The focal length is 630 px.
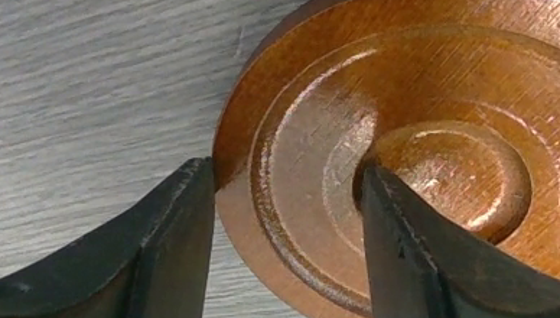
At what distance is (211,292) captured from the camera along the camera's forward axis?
19.6 centimetres

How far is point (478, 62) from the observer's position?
124 millimetres

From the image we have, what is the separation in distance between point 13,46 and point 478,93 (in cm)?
11.1

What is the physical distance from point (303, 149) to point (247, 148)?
13 millimetres

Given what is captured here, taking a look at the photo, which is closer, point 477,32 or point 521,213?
point 477,32

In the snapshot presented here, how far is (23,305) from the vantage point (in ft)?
0.209

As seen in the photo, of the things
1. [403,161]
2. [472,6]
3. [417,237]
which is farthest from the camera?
[403,161]

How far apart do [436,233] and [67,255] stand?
0.178 ft

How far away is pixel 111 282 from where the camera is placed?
7.8cm

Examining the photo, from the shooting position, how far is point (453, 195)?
0.146 m

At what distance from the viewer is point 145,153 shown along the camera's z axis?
0.166 m

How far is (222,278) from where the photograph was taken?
0.624ft

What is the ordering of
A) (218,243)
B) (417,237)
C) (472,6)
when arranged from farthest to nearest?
(218,243) → (472,6) → (417,237)

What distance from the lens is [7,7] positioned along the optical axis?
0.480ft

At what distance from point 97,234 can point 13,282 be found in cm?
2.0

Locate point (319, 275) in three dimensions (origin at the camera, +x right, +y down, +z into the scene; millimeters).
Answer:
(11, 30, 167)

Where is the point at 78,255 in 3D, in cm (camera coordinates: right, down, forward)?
(-2.8, 1.3, 8.9)

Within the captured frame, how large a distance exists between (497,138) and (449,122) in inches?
0.44

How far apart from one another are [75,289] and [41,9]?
0.092m

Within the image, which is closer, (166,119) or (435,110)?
(435,110)

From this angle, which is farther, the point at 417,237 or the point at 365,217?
the point at 365,217

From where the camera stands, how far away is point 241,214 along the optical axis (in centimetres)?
15.8

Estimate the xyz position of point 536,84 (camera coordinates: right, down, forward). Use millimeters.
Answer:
(52, -15, 125)
